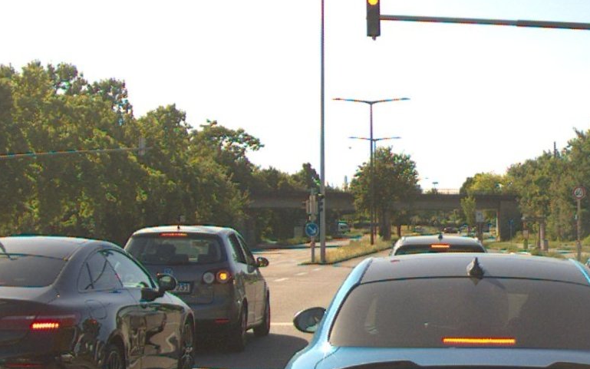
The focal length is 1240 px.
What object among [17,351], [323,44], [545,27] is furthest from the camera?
[323,44]

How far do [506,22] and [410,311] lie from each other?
20523 mm

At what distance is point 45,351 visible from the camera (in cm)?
887

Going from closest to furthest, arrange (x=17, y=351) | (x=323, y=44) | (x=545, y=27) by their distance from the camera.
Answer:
(x=17, y=351) < (x=545, y=27) < (x=323, y=44)

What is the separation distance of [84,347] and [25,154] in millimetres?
65961

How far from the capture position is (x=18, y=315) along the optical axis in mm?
8799

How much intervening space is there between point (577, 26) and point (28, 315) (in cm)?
1750

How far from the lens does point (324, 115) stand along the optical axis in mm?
61966

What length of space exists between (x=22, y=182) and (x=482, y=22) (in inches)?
2068

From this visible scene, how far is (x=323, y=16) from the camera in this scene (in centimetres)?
6217

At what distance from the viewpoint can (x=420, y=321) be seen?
476 centimetres

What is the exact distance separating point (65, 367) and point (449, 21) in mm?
16899

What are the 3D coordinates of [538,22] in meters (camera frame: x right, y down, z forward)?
(4.83, -3.10, 24.45)

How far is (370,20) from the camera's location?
24.5m

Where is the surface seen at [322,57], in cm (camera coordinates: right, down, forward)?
(141, -601, 6209)

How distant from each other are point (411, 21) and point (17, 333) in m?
16.9

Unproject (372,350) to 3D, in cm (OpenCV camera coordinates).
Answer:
(30, 62, 483)

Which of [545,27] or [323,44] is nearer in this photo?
[545,27]

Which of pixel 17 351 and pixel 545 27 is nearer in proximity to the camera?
pixel 17 351

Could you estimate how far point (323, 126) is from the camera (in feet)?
203

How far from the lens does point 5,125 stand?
244 ft

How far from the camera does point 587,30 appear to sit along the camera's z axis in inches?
947

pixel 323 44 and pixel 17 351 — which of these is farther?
pixel 323 44
